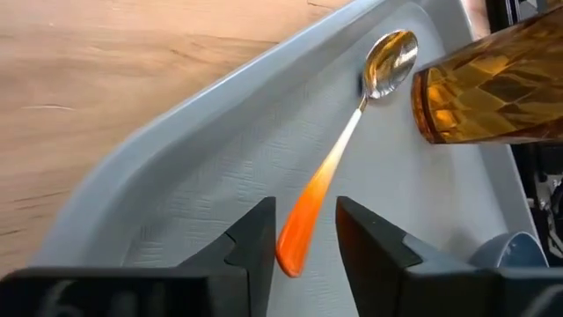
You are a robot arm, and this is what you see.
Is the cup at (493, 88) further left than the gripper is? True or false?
false
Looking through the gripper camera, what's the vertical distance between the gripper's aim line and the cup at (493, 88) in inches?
up: 1.5 inches
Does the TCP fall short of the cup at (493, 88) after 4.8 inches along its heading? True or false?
false
